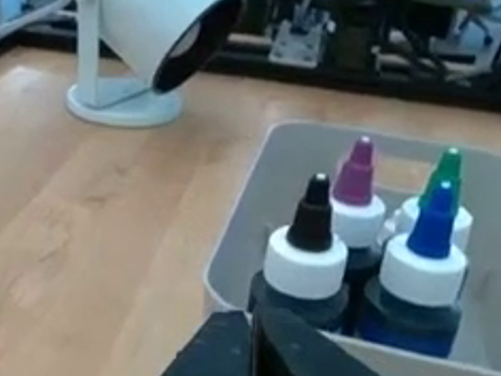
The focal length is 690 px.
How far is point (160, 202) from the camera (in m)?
0.467
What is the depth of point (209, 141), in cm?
56.9
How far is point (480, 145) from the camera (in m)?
0.613
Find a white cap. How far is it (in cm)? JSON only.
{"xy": [306, 272], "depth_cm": 23.4}
